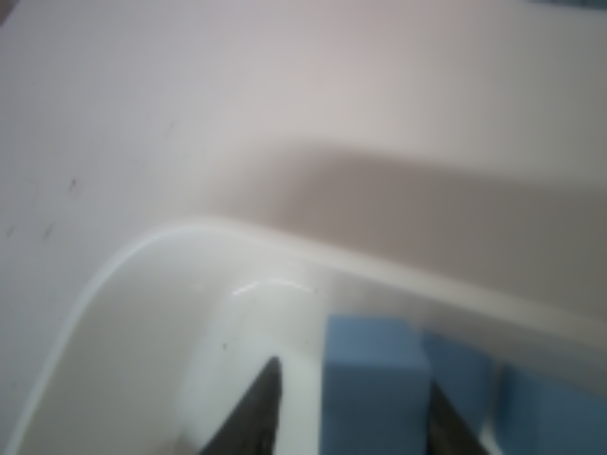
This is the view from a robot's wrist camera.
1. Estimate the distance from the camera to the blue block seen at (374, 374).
7.1 cm.
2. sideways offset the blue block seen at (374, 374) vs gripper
Right 0.8 cm.
